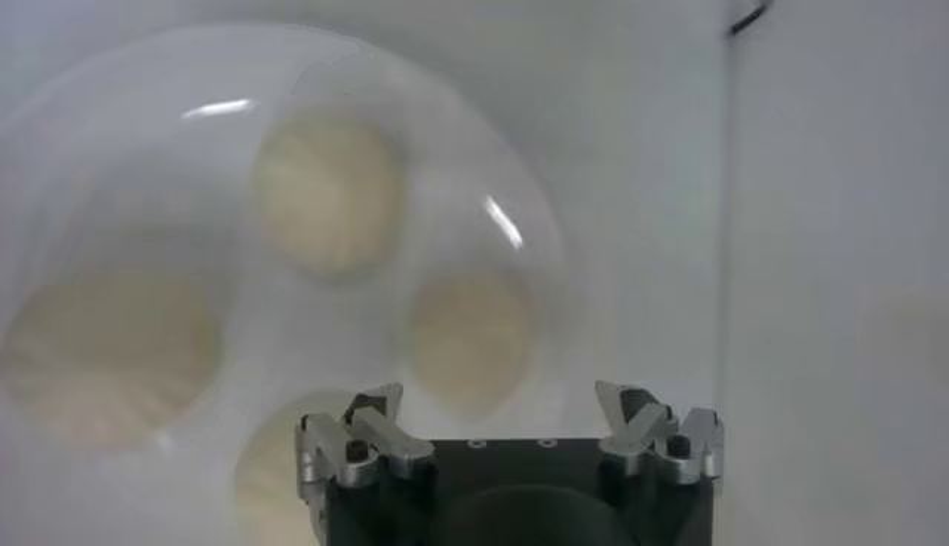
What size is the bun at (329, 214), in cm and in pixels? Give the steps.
Real span ~ 9.4 cm
Edges: (329, 114), (329, 275)
Span in pixels = 275 - 114 = 161 px
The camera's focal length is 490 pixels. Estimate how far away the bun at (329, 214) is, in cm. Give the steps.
Distance = focal length * real span / span in pixels = 490 * 9.4 / 161 = 28.6 cm
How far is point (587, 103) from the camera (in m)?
0.390
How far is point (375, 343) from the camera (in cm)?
29.3
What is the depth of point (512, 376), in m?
0.335
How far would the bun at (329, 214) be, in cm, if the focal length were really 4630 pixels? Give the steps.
Distance = focal length * real span / span in pixels = 4630 * 9.4 / 161 = 270.3 cm
